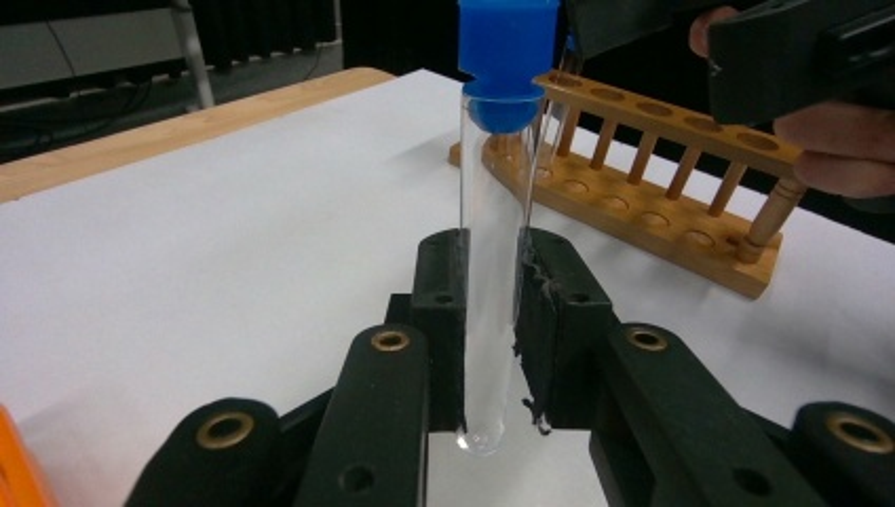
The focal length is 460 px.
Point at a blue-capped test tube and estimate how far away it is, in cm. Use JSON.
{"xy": [507, 26], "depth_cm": 5.7}
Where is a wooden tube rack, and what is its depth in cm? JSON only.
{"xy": [716, 243], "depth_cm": 30.1}
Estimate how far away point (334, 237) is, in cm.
29.4
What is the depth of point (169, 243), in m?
0.275
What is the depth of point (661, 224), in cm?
31.4
